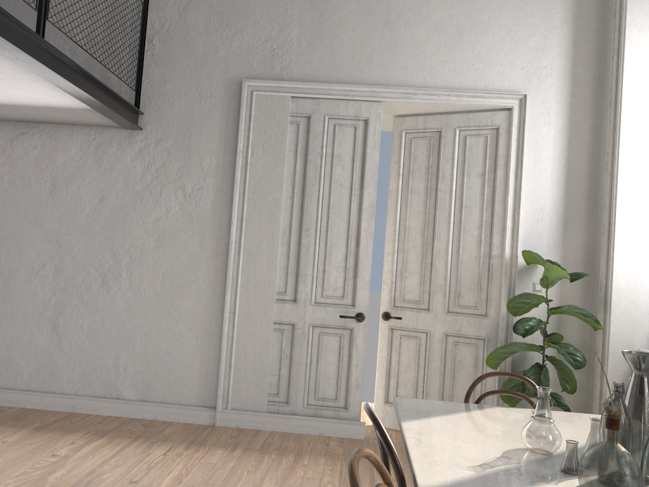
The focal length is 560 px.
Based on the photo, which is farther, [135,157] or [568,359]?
[135,157]

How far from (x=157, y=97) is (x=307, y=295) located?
7.05ft

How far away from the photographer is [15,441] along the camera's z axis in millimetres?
3951

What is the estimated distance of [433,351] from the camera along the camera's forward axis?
4838 millimetres

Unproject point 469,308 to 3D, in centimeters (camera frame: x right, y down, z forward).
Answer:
(123, 51, 475)

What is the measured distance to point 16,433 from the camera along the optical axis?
4.12 metres

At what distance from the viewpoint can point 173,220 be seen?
4815 mm

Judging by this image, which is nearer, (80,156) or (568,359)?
(568,359)

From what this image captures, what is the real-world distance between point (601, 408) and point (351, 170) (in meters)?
2.69

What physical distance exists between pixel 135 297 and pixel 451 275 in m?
2.71

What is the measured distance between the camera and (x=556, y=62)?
4.67 metres

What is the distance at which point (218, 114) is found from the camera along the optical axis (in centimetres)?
483

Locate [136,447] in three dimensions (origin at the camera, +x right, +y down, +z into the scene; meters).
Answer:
(-1.34, 1.42, 4.01)

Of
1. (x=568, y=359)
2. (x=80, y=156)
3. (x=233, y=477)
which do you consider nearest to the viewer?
(x=233, y=477)

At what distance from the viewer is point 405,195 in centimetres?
507

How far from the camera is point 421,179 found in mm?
5019

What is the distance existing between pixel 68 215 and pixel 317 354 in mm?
2461

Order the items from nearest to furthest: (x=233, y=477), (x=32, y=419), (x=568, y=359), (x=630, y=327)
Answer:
(x=233, y=477)
(x=568, y=359)
(x=630, y=327)
(x=32, y=419)

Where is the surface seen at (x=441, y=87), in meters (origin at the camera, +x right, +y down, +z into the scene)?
(0.98, -1.35, 4.72)

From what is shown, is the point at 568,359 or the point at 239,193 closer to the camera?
the point at 568,359

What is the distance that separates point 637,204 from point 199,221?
3.47 m

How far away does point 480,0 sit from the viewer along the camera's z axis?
4.73 metres

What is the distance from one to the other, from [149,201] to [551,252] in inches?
134
